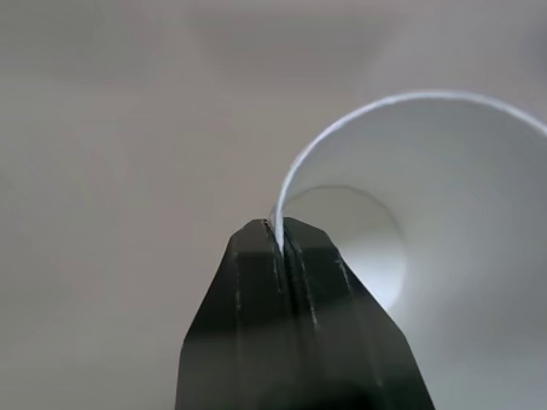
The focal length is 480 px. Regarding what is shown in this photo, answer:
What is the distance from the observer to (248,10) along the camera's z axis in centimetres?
20.7

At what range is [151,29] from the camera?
0.182m

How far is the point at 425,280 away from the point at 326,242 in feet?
0.256

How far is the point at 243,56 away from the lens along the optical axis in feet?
0.662

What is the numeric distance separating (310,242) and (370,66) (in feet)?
0.606

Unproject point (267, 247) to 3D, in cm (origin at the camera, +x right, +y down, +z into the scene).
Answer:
(-0.1, 0.7, 7.8)

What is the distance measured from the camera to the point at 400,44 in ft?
0.841

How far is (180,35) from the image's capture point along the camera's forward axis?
18.8cm

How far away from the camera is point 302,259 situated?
0.074 metres

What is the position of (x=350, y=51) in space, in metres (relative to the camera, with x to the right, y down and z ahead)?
(0.038, -0.075, 0.237)

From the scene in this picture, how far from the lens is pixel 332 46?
230 millimetres

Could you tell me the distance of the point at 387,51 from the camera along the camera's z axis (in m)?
0.251

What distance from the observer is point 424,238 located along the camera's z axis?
148 mm

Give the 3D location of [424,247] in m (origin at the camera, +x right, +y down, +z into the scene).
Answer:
(0.045, 0.013, 0.149)
